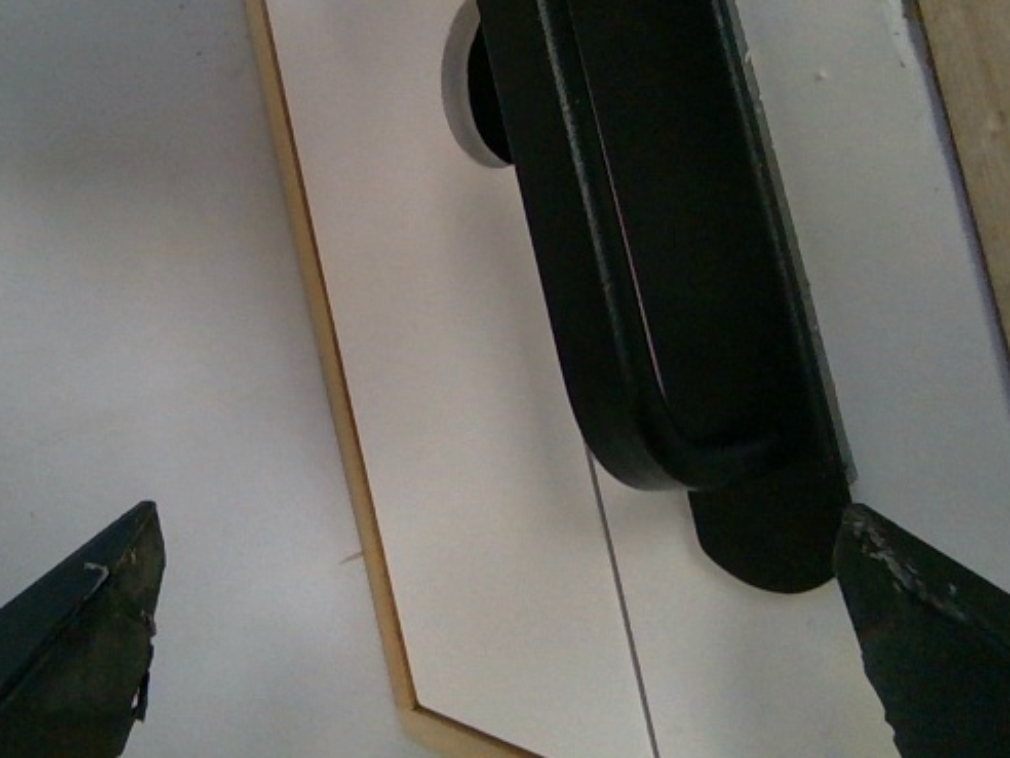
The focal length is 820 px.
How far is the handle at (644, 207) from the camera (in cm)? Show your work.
Real size: about 4.0 cm
Opposite edges: (532, 234), (770, 178)
Size in the image = sqrt((770 - 532)^2 + (234 - 178)^2) = 244 px
Distance = focal length * real size / size in the image = 820 * 4.0 / 244 = 13.4 cm
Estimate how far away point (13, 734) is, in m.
0.072
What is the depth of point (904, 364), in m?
0.116
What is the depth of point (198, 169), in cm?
26.1
